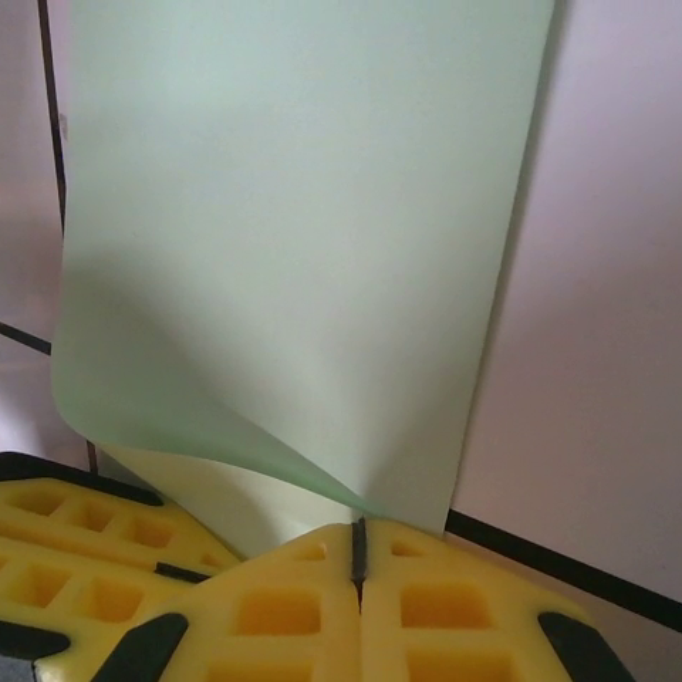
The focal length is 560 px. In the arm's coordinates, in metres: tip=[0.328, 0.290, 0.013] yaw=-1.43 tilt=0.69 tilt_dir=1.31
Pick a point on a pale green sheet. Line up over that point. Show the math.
Pale green sheet: at (296, 169)
Going straight down, the gripper lands at: (370, 545)
Gap right in the picture ≈ -0.011 m
Gap up in the picture ≈ 0.062 m
Picture right, in the arm's axes = (cos(yaw), sin(yaw)) = (cos(-1.43), sin(-1.43)) = (0.140, -0.990)
Picture up, in the arm's axes = (-sin(yaw), cos(yaw)) = (0.990, 0.140)
Move = gap right × picture right + gap up × picture up = -0.011 × (0.140, -0.990) + 0.062 × (0.990, 0.140) = (0.060, 0.020) m
New position = tip + move = (0.328, 0.290) + (0.060, 0.020) = (0.388, 0.310) m
Distance to move = √(0.060² + 0.020²) = 0.063 m
Already lined up (within 0.02 m)? 0.063 ≥ 0.02, so no
